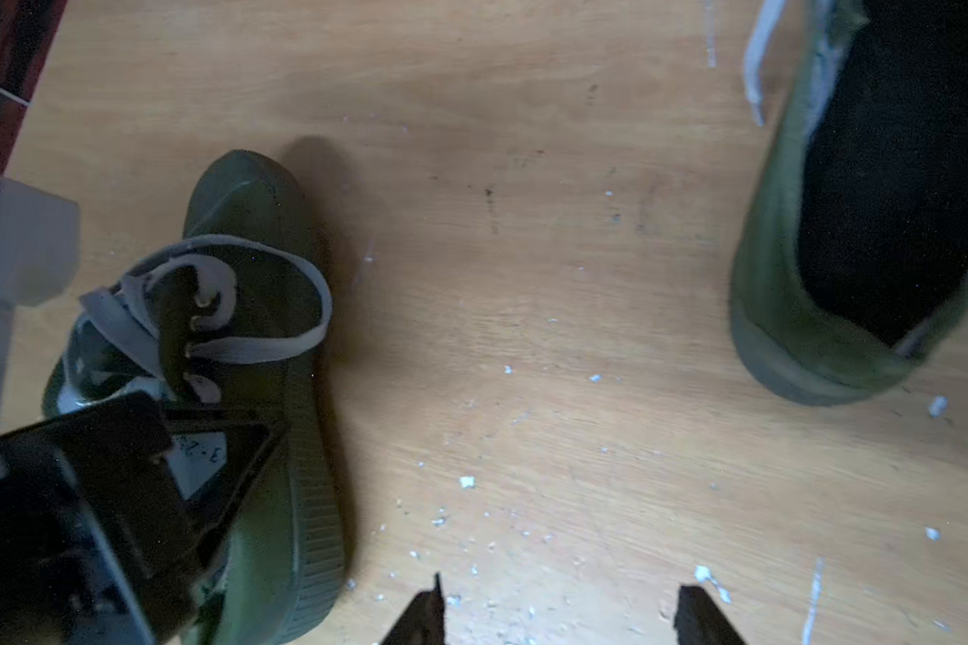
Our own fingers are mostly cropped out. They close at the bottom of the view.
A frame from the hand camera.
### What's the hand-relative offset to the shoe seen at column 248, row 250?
left 15.9 centimetres, up 1.6 centimetres and forward 18.3 centimetres

